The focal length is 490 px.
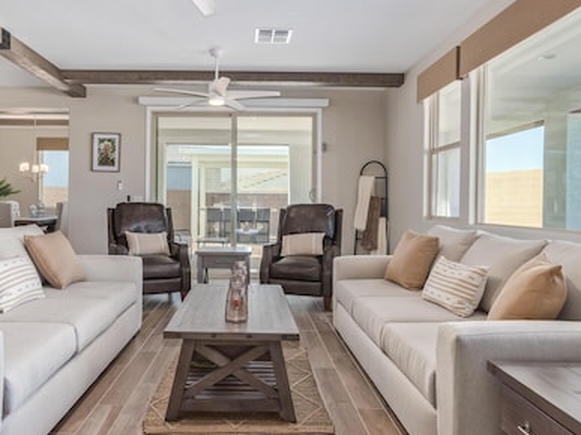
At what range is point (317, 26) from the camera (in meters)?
4.18

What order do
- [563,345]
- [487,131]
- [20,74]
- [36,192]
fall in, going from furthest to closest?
[36,192]
[20,74]
[487,131]
[563,345]

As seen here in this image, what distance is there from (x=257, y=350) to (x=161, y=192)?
4675 mm

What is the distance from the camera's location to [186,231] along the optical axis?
6874 millimetres

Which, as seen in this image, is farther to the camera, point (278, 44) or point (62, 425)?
point (278, 44)

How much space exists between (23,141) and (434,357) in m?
10.8

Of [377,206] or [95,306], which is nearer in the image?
[95,306]

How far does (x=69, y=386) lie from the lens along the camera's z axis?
2.28 metres

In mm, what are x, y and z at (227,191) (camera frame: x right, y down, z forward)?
(-894, -369, 6782)

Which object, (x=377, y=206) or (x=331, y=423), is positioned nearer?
(x=331, y=423)

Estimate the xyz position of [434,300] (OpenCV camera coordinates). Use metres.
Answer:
(0.83, 0.48, 3.01)

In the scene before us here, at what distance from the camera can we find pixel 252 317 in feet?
8.66

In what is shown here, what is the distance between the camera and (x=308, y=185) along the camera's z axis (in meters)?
6.78

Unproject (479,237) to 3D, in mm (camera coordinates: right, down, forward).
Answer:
(1208, 126, 3339)

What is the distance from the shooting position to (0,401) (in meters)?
1.64

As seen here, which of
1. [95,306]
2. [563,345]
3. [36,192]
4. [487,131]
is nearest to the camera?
[563,345]

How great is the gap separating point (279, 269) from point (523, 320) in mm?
2931

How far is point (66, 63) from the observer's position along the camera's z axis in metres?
5.26

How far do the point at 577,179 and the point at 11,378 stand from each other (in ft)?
10.1

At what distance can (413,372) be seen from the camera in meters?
2.19

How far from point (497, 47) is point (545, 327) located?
7.57 feet

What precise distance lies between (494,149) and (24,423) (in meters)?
3.65

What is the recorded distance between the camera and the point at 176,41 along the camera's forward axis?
4522 millimetres
